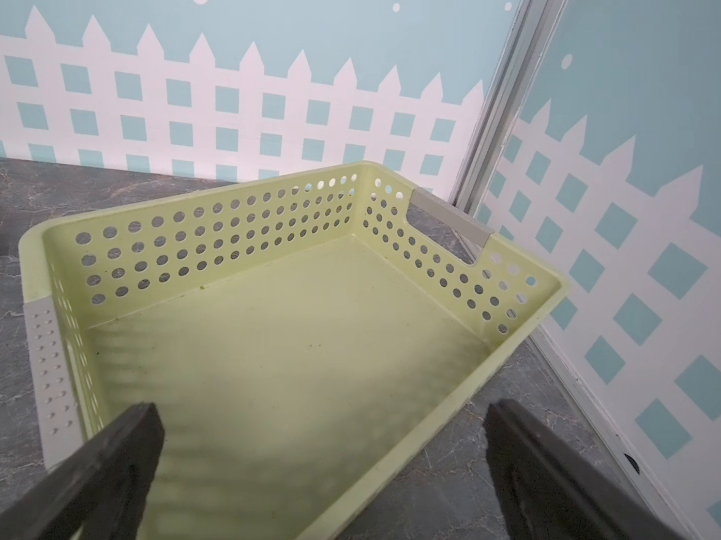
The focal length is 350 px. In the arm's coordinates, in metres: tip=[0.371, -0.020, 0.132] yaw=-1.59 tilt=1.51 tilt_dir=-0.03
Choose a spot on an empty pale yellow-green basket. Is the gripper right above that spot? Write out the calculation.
Empty pale yellow-green basket: pixel (263, 341)
Where the gripper would land: below the image
Offset right in the image ≈ -0.032 m
Offset up in the image ≈ 0.132 m
Image right, in the arm's axes = (cos(yaw), sin(yaw)) = (cos(-1.59), sin(-1.59)) = (-0.019, -1.000)
Image up, in the arm's axes = (-sin(yaw), cos(yaw)) = (1.000, -0.019)
Move = offset right × image right + offset up × image up = -0.032 × (-0.019, -1.000) + 0.132 × (1.000, -0.019) = (0.133, 0.029) m
Goal = tip + move = (0.371, -0.020) + (0.133, 0.029) = (0.504, 0.009) m
Length of the move = √(0.133² + 0.029²) = 0.136 m
Lined up (within 0.02 m)? 0.136 ≥ 0.02, so no
